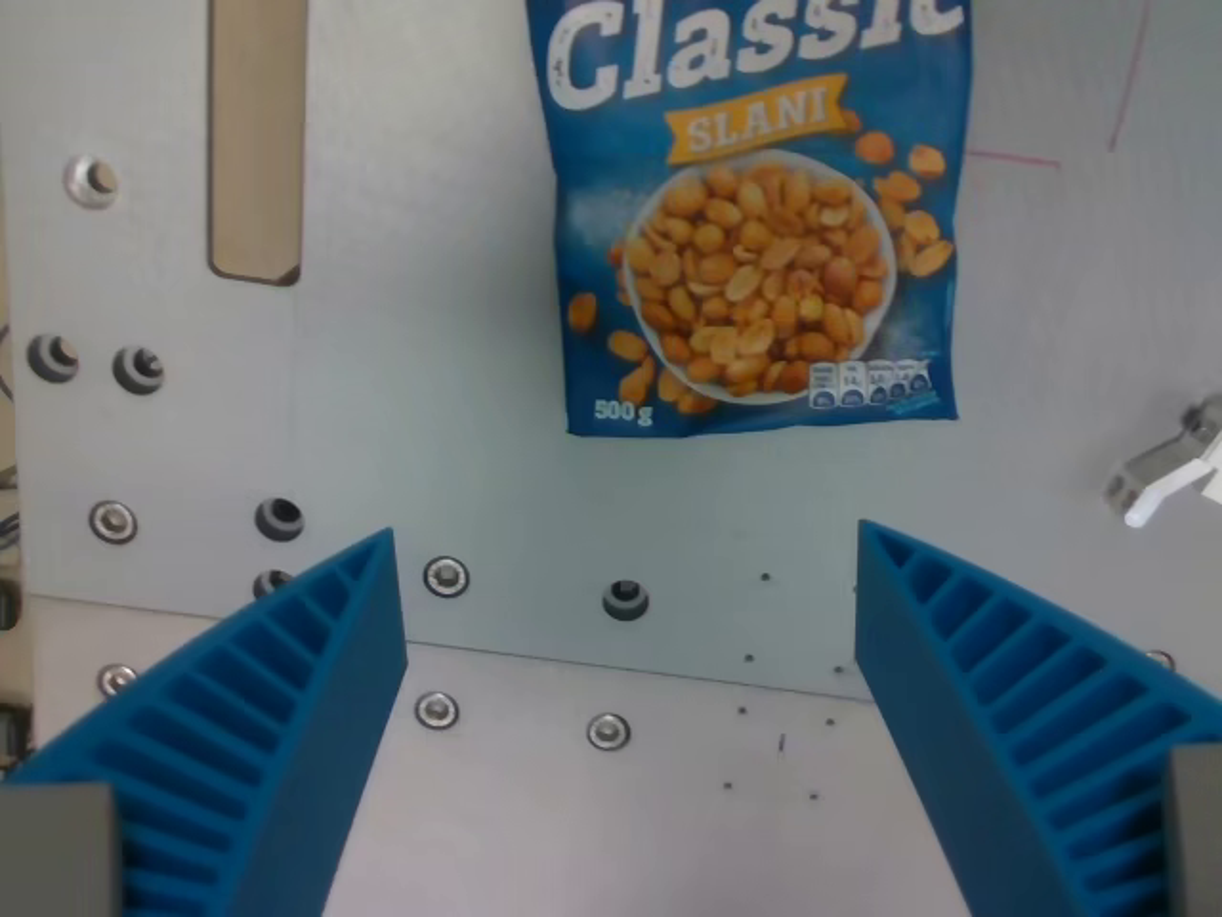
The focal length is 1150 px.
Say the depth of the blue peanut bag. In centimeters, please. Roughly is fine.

approx. 36cm

